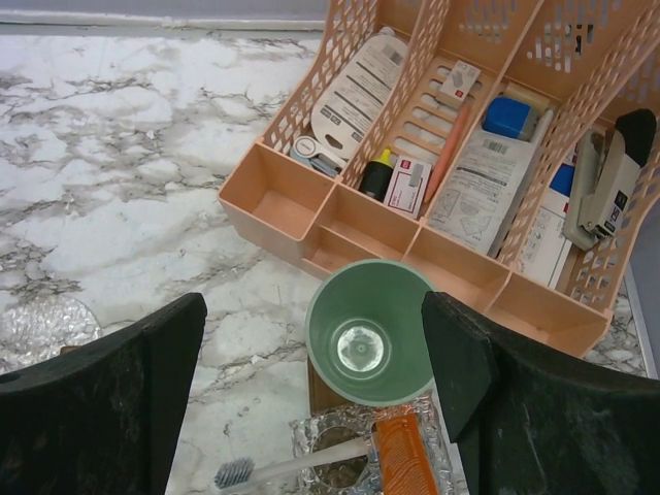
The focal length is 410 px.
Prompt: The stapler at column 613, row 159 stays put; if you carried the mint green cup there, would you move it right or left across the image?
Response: right

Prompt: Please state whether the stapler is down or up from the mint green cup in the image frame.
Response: up

